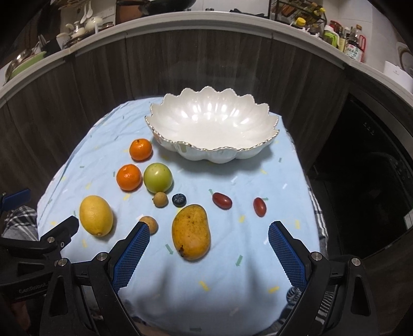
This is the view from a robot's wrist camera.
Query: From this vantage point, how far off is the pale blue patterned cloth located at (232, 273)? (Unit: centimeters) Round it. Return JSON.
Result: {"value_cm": 18}
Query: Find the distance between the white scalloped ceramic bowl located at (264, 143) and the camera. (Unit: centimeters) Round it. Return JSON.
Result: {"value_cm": 24}
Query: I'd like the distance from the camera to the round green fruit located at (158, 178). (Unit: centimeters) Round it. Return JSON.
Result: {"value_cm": 23}
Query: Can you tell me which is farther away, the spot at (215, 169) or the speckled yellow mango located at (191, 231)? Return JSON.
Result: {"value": "spot at (215, 169)"}
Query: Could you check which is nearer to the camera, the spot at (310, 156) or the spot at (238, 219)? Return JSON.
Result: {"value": "spot at (238, 219)"}
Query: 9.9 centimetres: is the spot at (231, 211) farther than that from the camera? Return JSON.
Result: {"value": true}
